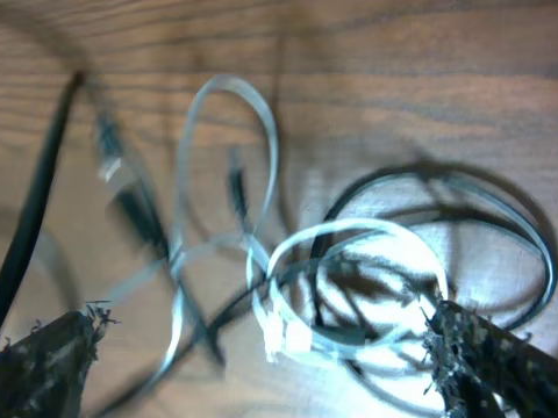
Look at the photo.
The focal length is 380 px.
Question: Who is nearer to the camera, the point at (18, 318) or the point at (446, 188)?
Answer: point at (446, 188)

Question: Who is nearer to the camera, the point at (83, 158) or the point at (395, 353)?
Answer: point at (395, 353)

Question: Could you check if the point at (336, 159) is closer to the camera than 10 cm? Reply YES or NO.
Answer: NO

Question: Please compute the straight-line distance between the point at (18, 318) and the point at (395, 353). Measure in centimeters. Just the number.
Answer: 42.4

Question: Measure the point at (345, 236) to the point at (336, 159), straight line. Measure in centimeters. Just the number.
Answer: 4.2

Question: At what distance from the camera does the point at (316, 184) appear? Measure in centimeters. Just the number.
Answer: 20.7

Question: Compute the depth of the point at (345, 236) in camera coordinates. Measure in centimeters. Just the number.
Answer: 20.9

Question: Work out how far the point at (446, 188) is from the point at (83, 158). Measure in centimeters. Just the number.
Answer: 25.5

